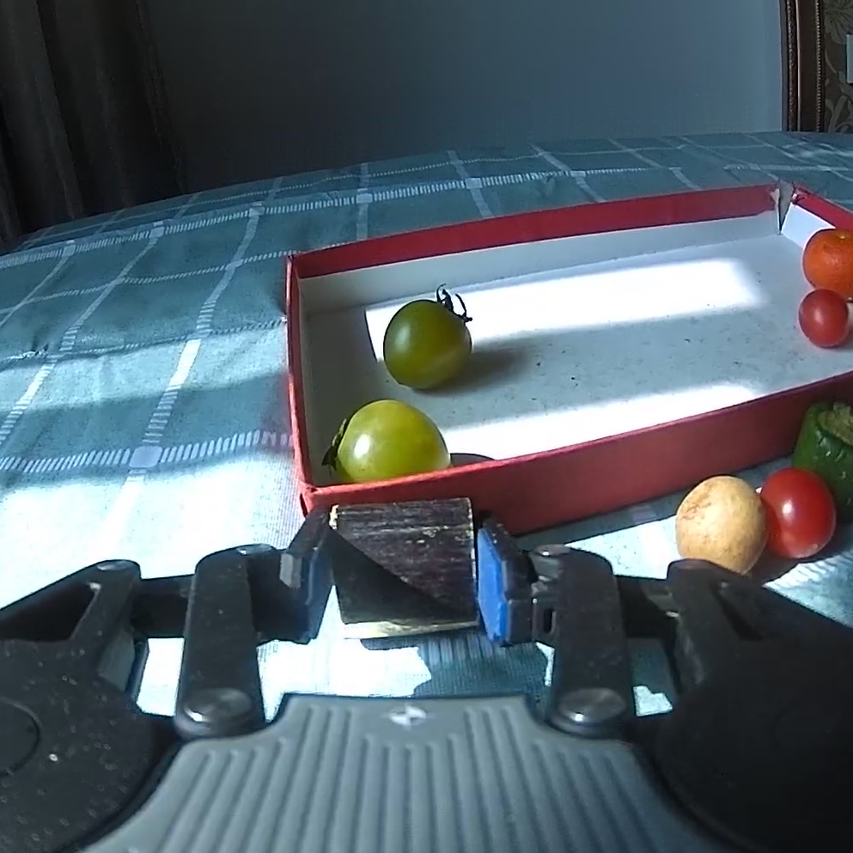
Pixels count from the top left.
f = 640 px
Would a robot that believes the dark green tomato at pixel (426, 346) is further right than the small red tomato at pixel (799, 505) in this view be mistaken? Yes
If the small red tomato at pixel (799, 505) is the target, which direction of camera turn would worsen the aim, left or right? Left
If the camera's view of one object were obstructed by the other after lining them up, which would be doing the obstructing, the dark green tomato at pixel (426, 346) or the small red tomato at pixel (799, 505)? The small red tomato
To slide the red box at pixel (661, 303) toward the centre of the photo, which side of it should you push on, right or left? Right
